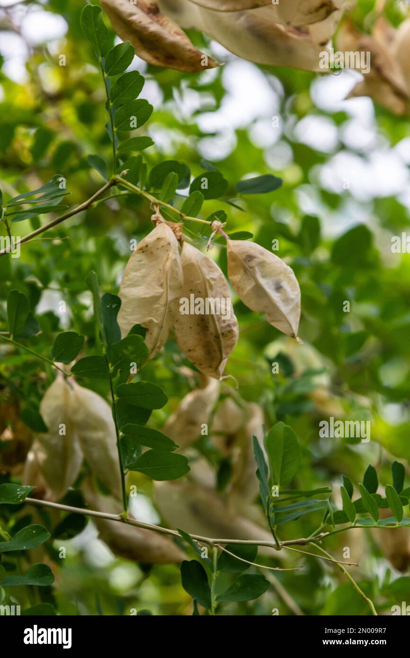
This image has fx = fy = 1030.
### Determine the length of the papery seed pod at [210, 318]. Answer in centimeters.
6

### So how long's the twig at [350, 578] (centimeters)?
4

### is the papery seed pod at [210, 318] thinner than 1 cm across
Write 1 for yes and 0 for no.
0

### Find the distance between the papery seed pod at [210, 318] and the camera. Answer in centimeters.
45

